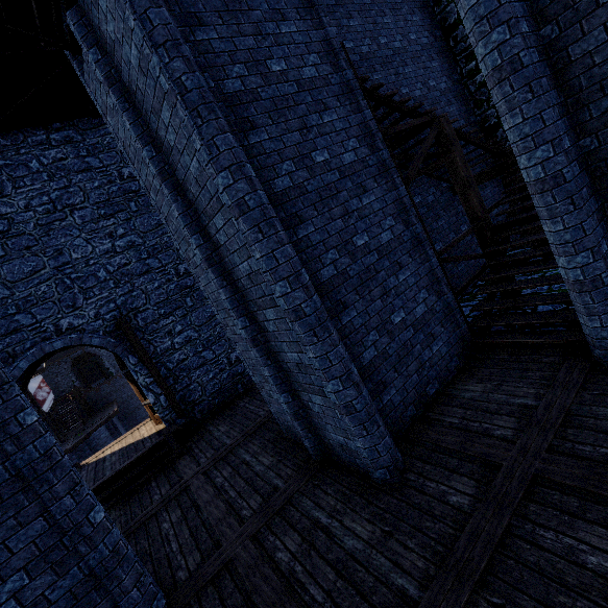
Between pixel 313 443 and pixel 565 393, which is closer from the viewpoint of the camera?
pixel 565 393

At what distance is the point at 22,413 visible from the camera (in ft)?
13.2

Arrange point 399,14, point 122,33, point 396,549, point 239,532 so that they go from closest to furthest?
point 396,549 < point 122,33 < point 239,532 < point 399,14

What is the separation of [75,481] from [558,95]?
25.9 feet

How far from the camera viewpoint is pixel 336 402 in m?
4.64

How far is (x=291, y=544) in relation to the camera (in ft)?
15.3

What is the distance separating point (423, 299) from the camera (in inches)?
245

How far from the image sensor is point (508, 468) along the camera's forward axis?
404cm

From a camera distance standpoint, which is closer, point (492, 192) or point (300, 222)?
point (300, 222)

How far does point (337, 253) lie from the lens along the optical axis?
531cm

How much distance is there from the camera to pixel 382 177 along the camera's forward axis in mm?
6010

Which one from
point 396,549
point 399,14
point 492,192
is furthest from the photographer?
point 492,192

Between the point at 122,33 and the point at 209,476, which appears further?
the point at 209,476

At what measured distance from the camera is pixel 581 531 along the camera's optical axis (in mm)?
3132

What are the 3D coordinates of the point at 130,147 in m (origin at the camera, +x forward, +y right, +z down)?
(5.97, -3.10, -2.81)

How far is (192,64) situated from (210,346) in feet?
28.7

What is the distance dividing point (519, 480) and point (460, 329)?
128 inches

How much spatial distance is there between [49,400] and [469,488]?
3166cm

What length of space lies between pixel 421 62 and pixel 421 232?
24.8 ft

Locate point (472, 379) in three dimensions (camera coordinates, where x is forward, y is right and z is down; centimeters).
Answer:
(602, 306, 135)

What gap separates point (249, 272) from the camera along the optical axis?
473 cm

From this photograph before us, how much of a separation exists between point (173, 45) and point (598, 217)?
5.82 metres

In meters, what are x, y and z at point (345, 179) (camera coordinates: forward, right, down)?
(5.57, 0.71, -2.09)
